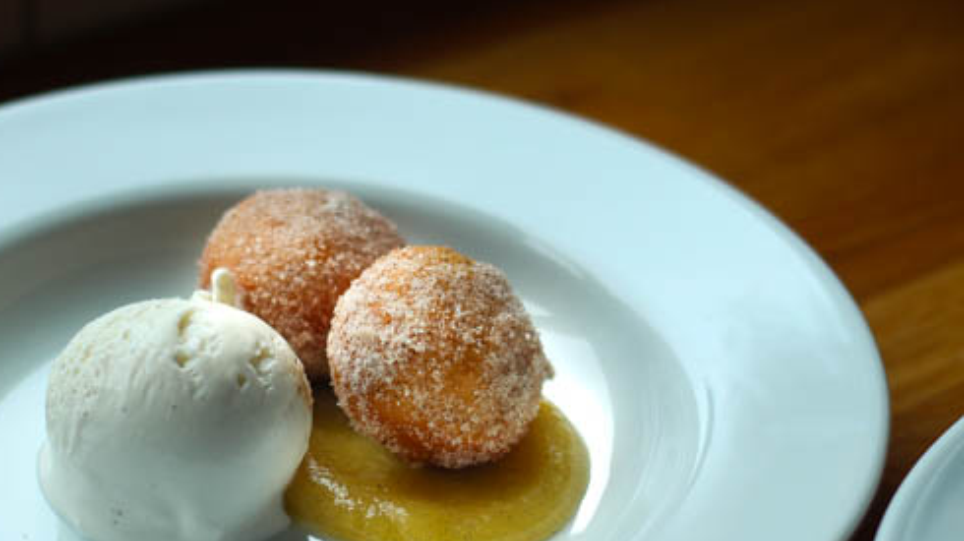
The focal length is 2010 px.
depth from camera for the ice cream scoop at column 176, row 427
Use cm. Just the number.
39.1
